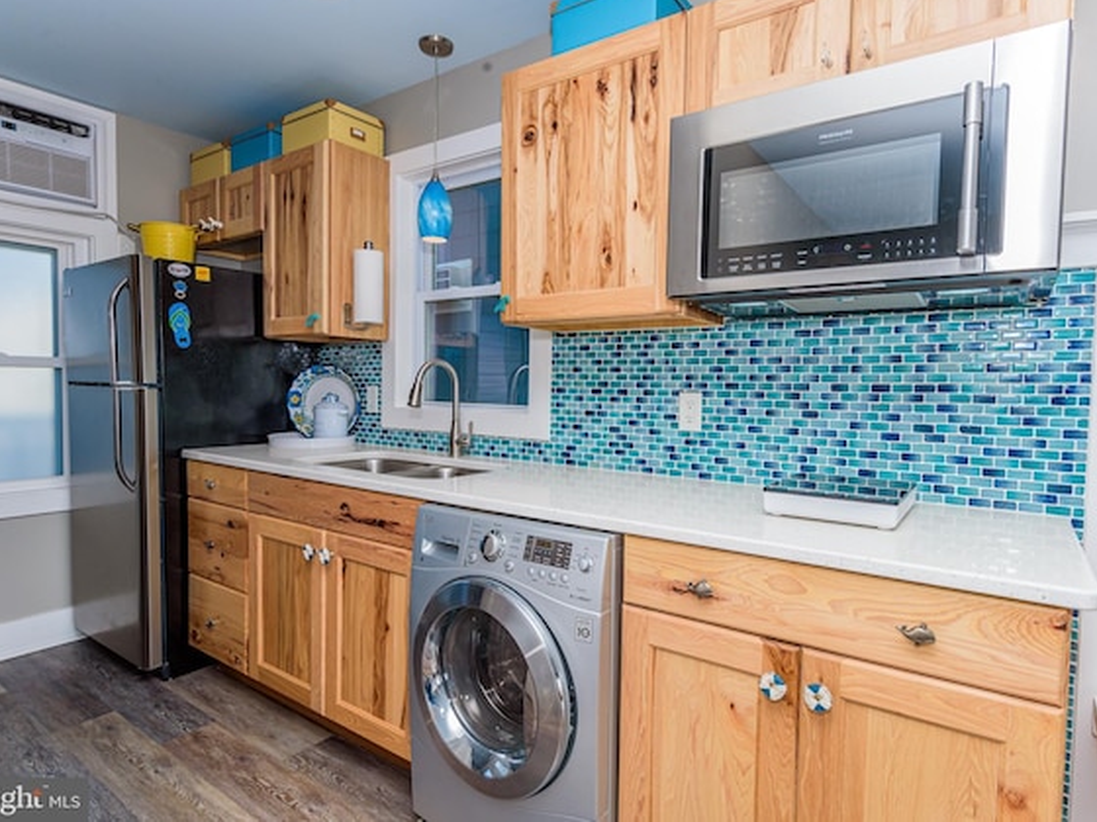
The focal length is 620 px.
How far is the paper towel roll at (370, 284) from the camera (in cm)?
260.9
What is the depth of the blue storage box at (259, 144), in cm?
288.9
